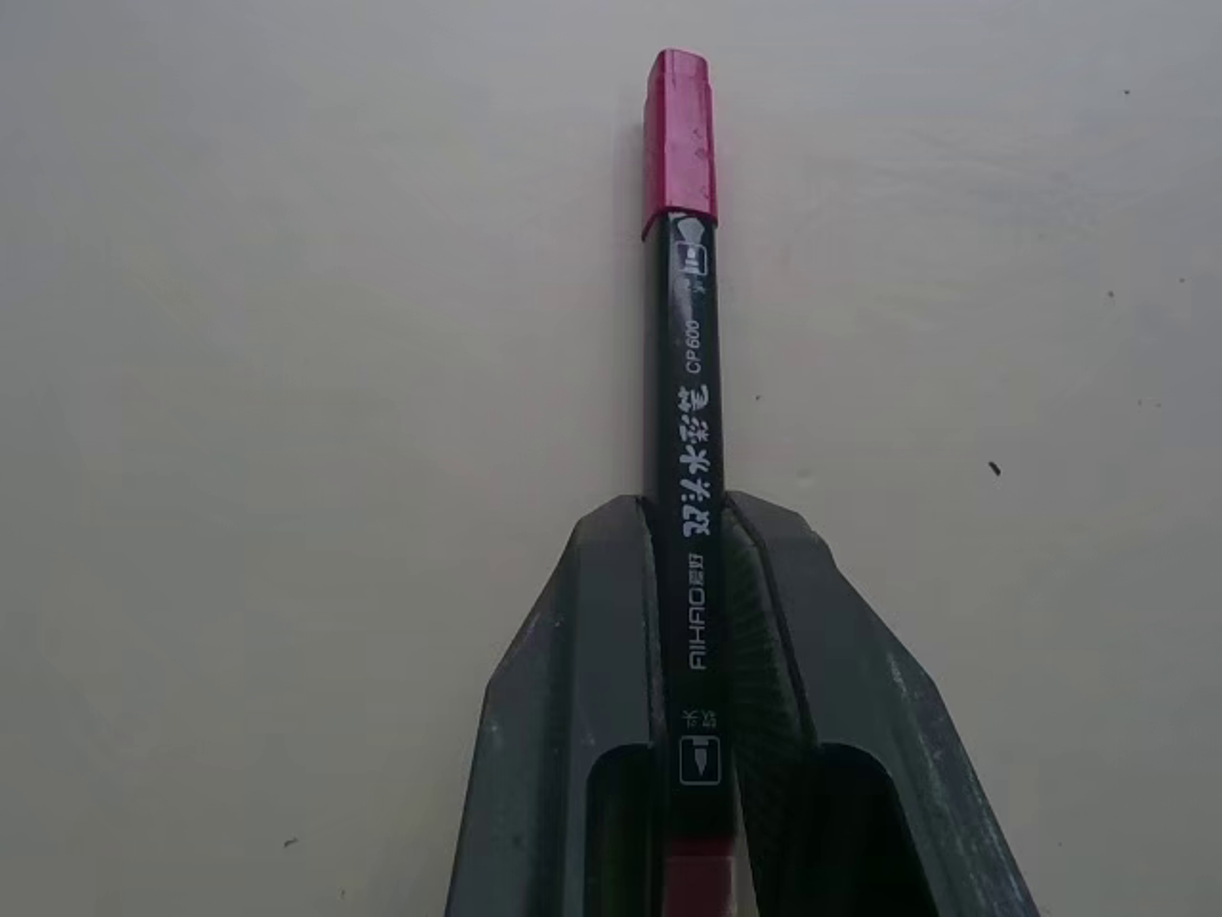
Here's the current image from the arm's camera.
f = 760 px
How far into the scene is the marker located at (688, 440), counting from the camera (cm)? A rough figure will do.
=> 10 cm
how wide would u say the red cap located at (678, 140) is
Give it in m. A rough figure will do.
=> 0.01 m
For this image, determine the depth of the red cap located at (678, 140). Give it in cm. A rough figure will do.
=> 12 cm
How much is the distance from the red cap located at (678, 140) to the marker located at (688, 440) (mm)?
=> 51 mm
